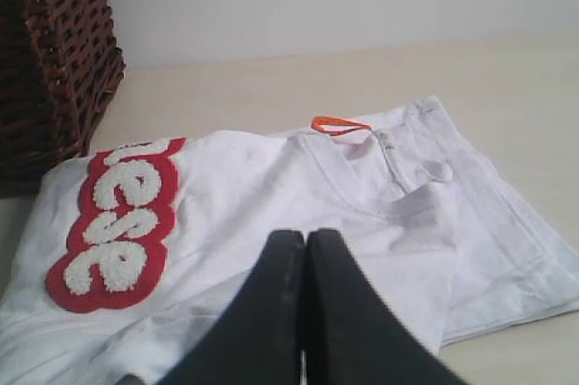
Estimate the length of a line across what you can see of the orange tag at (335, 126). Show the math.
True size ≈ 5.2 cm
Edge pixels: (310, 126), (369, 126)
Size in the image = 369 − 310 = 59 px
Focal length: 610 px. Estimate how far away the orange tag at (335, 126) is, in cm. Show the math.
Distance = focal length × true size ÷ size in the image = 610 × 5.2 ÷ 59 = 53.8 cm
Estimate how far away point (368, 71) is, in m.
0.657
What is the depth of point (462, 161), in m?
0.499
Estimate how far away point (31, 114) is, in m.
0.476
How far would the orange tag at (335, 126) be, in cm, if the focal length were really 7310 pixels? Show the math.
Distance = focal length × true size ÷ size in the image = 7310 × 5.2 ÷ 59 = 644.3 cm
